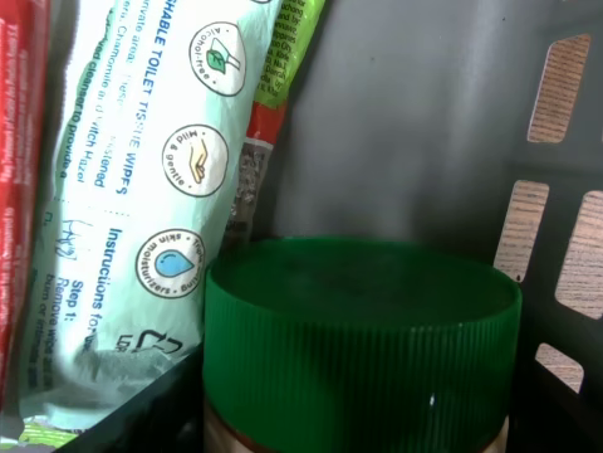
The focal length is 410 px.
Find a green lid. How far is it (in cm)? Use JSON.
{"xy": [408, 369], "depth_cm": 6.6}
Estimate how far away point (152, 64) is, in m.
0.08
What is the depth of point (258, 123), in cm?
10.1
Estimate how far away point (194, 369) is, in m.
0.09
